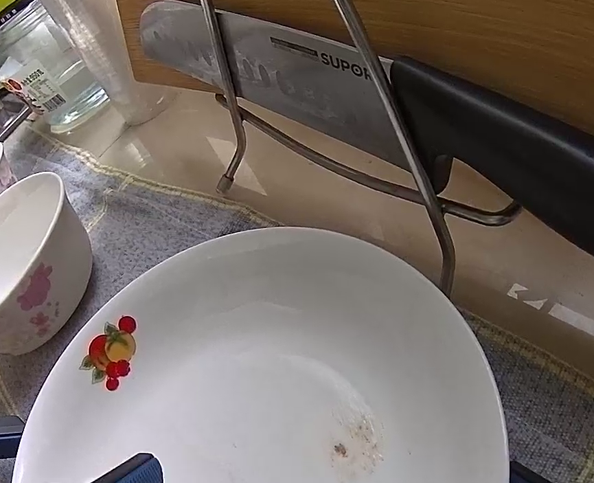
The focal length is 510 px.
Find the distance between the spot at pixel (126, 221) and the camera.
29.4 centimeters
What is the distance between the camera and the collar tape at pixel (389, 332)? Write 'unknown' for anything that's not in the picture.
unknown
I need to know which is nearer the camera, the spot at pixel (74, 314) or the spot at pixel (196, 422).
The spot at pixel (196, 422)
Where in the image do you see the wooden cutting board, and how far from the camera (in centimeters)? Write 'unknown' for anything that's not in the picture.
(553, 10), 11.1 centimeters
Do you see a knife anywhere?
Yes
